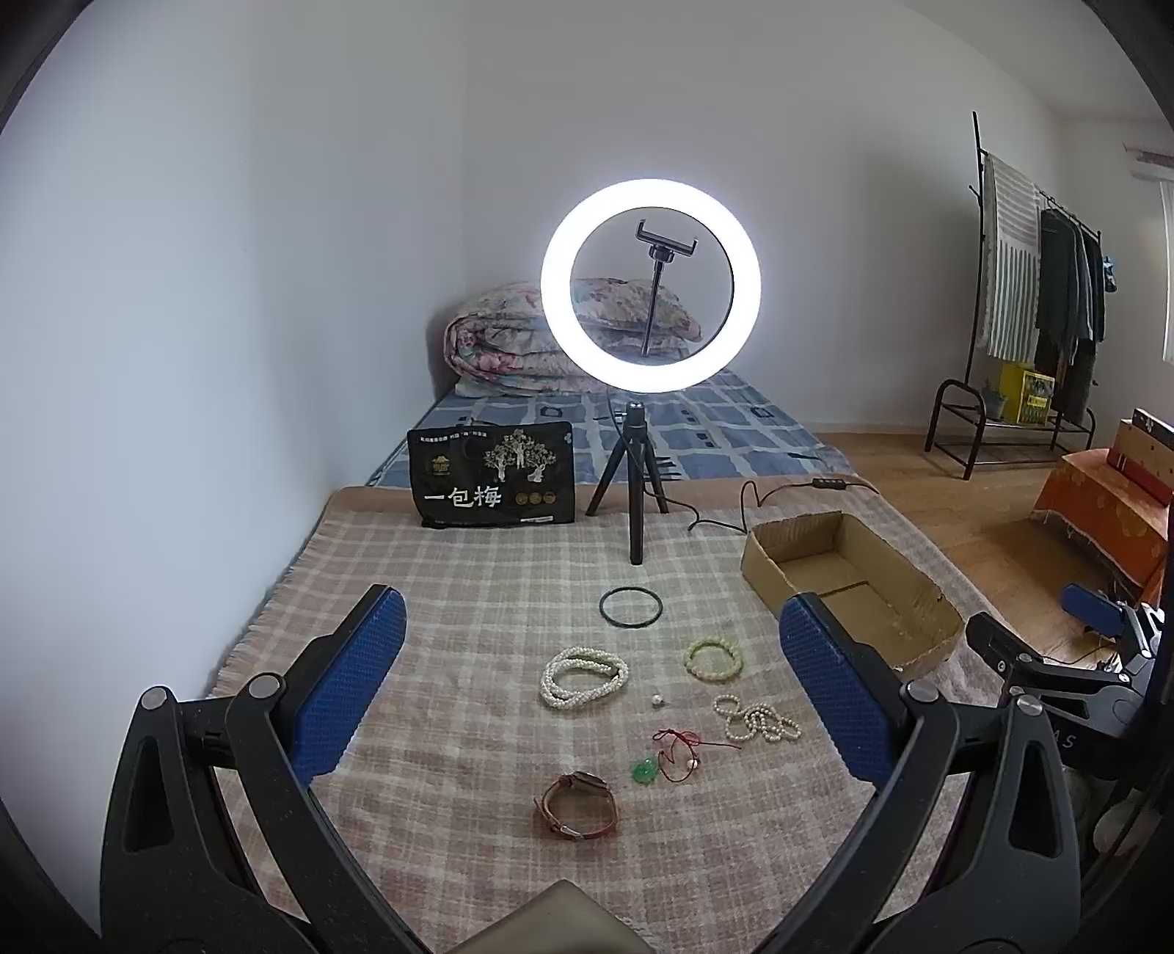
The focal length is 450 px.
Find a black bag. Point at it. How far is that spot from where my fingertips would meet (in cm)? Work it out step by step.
Where the fingertips would meet: pixel (587, 581), depth: about 13.1 cm
Black bag: pixel (475, 475), depth: about 62.2 cm
Ahead = object depth - fingertip depth = 62.2 - 13.1 = 49.1 cm
Right of the fingertips: about -15.8 cm
Down from the fingertips: about -1.8 cm
Straight-line distance = sqrt(ahead^2 + right^2 + down^2) = sqrt(49.1^2 + (-15.8)^2 + (-1.8)^2) = 51.6 cm
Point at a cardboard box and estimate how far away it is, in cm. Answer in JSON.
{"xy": [890, 607], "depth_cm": 44.6}
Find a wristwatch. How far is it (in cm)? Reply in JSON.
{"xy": [585, 783], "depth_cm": 28.1}
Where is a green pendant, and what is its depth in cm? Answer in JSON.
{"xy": [646, 770], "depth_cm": 30.2}
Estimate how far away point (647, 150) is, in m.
1.429
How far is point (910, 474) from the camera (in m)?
1.528
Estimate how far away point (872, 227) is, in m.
1.523
